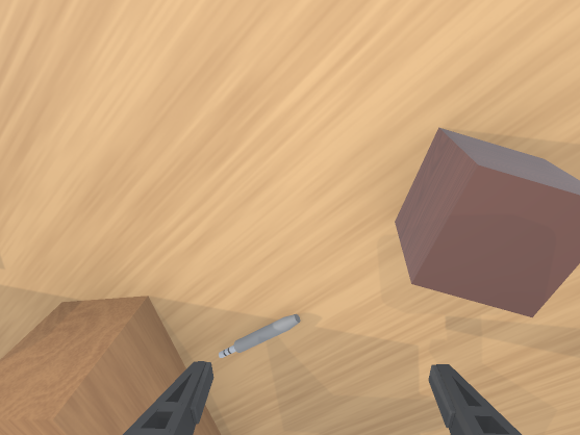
**If you measured from the camera, how much farther would the block located at x=81, y=391 be than the cube located at x=498, y=224?
a. 0.07 m
b. 0.04 m**
b.

**Does the plug located at x=261, y=335 lie beyond 0.1 m of the camera?
a. No
b. Yes**
b.

**which one is more distant the spot at x=182, y=176 or the spot at x=532, y=147
a. the spot at x=532, y=147
b. the spot at x=182, y=176**
b.

**What is the depth value of the spot at x=74, y=164?
a. 0.14 m
b. 0.09 m**
a.

